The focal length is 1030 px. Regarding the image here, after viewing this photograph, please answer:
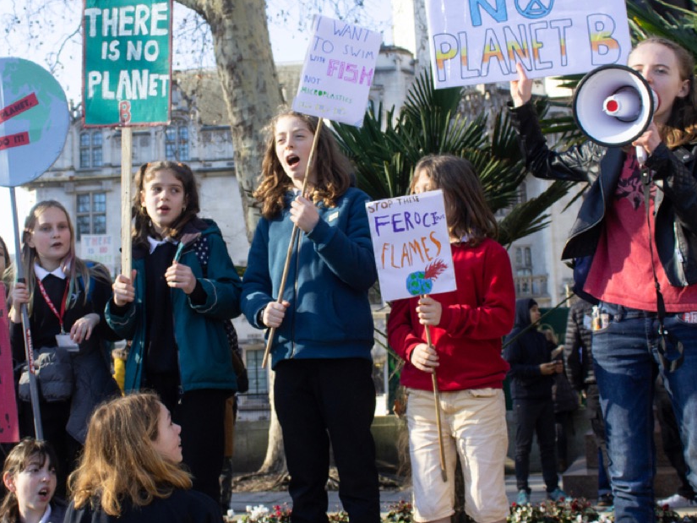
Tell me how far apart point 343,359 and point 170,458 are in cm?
122

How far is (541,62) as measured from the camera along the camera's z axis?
178 inches

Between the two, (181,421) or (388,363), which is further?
(388,363)

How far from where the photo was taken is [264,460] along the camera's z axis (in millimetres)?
12618

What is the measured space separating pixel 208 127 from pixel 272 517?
31.0 meters

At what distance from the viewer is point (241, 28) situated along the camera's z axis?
10.0 meters

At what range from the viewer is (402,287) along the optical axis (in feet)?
13.6

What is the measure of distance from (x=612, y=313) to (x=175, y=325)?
74.2 inches

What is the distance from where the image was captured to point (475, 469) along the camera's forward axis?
13.1 feet

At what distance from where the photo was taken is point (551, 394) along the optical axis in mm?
9028

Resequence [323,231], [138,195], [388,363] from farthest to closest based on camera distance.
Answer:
[388,363], [138,195], [323,231]

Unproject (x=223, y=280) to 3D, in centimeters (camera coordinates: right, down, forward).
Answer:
(-57, 8, 467)

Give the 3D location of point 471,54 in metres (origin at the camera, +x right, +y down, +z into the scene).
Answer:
(0.54, -0.92, 4.60)

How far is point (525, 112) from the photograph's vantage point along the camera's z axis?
13.7ft

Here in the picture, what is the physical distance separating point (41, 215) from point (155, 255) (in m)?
0.65

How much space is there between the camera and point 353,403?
4233mm

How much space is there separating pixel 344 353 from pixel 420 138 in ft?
6.71

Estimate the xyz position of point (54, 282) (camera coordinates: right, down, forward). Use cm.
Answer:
(-143, 10, 495)

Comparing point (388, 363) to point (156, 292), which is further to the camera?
point (388, 363)

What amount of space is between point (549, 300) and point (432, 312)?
40904 millimetres

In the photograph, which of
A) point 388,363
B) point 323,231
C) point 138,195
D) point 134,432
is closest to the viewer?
point 134,432

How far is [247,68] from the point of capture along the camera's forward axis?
10.1 meters
